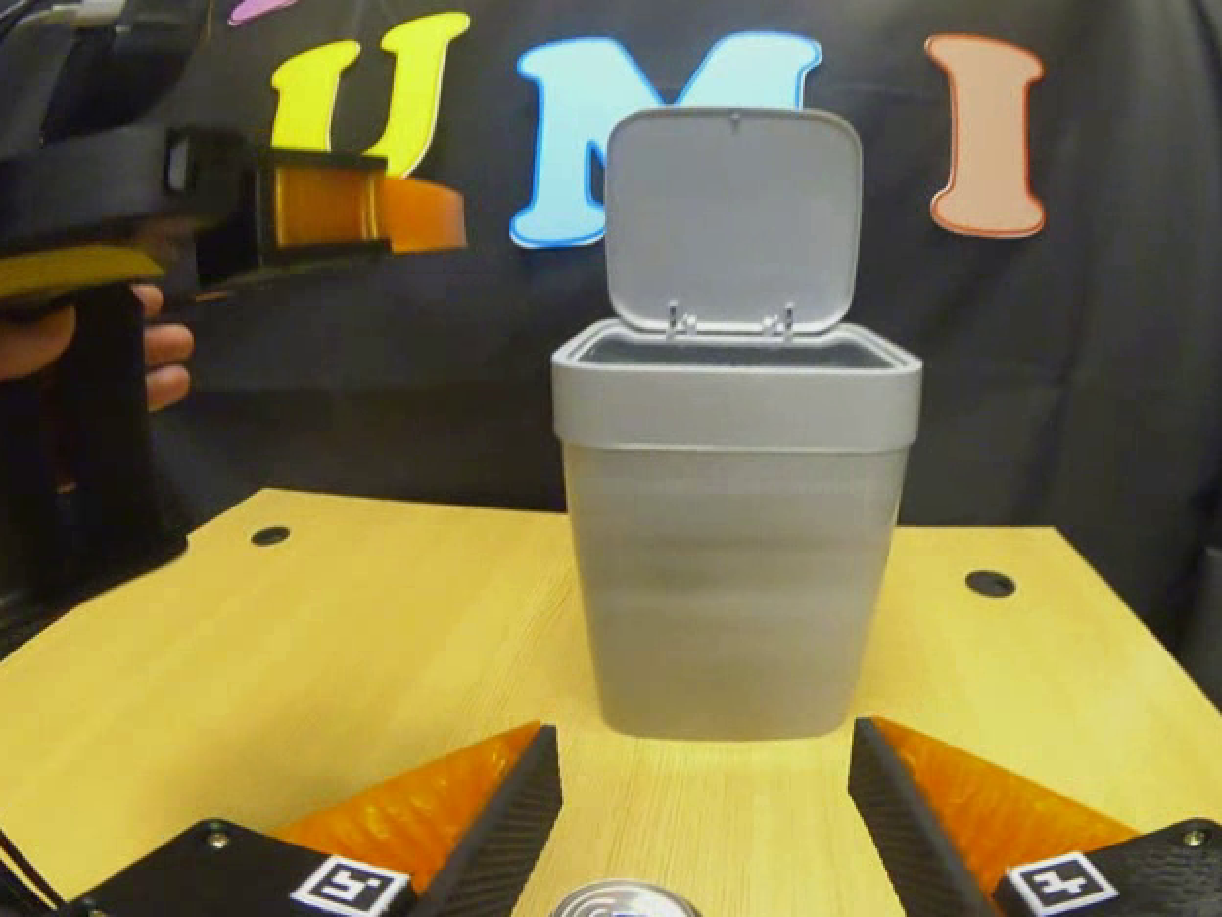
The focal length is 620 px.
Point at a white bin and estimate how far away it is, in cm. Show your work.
Position in the image: (737, 400)
Edges: (555, 424), (917, 424)
Apparent size = 917 − 555 = 362 px
Actual size ≈ 17.5 cm
Distance = focal length × actual size ÷ apparent size = 620 × 17.5 ÷ 362 = 30.0 cm
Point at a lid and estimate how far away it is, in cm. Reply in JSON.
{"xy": [727, 179], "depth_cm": 41.4}
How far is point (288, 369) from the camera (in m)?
0.70
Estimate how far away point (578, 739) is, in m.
0.37
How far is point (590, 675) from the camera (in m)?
0.43
